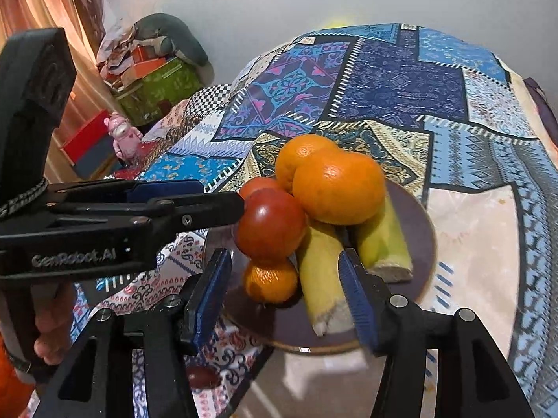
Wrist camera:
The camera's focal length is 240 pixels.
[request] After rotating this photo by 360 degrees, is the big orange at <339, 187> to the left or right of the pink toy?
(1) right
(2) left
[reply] 1
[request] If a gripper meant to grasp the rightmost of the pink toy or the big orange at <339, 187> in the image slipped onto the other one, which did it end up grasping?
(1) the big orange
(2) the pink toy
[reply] 2
